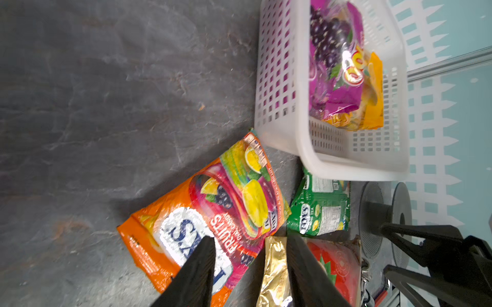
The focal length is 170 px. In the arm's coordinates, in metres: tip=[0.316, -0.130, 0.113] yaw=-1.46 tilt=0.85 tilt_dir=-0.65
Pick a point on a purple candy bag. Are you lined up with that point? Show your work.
Purple candy bag: pixel (337, 64)
Where the gripper would land if lowered vertically: (193, 214)
Offset right in the image: about 0.170 m
Offset up in the image: about 0.172 m
Image right, in the arm's axes = (cos(yaw), sin(yaw)) = (cos(-1.46), sin(-1.46)) = (0.111, -0.994)
Image up, in the arm's axes = (-sin(yaw), cos(yaw)) = (0.994, 0.111)
Move = offset right * image right + offset up * image up = 0.170 * (0.111, -0.994) + 0.172 * (0.994, 0.111) = (0.190, -0.150) m
Target = tip + move = (0.316, -0.130) + (0.190, -0.150) = (0.506, -0.280) m
Length of the move = sqrt(0.190^2 + (-0.150)^2) = 0.242 m
Lined up (within 0.02 m)? 0.242 >= 0.02, so no
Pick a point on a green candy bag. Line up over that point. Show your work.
Green candy bag: pixel (320, 206)
Where the gripper would land if lowered vertically: (193, 214)
Offset right in the image: about 0.216 m
Offset up in the image: about -0.019 m (measured in the arm's xy plane; from this camera angle, the point appears above the landing spot)
Image right, in the arm's axes = (cos(yaw), sin(yaw)) = (cos(-1.46), sin(-1.46)) = (0.111, -0.994)
Image up, in the arm's axes = (-sin(yaw), cos(yaw)) = (0.994, 0.111)
Move = offset right * image right + offset up * image up = 0.216 * (0.111, -0.994) + (-0.019) * (0.994, 0.111) = (0.005, -0.217) m
Target = tip + move = (0.316, -0.130) + (0.005, -0.217) = (0.321, -0.347) m
Length of the move = sqrt(0.005^2 + (-0.217)^2) = 0.217 m
Already lined up (within 0.02 m)? 0.217 >= 0.02, so no
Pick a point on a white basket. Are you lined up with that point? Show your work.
White basket: pixel (364, 155)
Where the gripper would land if lowered vertically: (193, 214)
Offset right in the image: about 0.362 m
Offset up in the image: about 0.066 m
Image right, in the arm's axes = (cos(yaw), sin(yaw)) = (cos(-1.46), sin(-1.46)) = (0.111, -0.994)
Image up, in the arm's axes = (-sin(yaw), cos(yaw)) = (0.994, 0.111)
Move = offset right * image right + offset up * image up = 0.362 * (0.111, -0.994) + 0.066 * (0.994, 0.111) = (0.106, -0.353) m
Target = tip + move = (0.316, -0.130) + (0.106, -0.353) = (0.422, -0.483) m
Length of the move = sqrt(0.106^2 + (-0.353)^2) = 0.369 m
Lined up (within 0.02 m)? 0.369 >= 0.02, so no
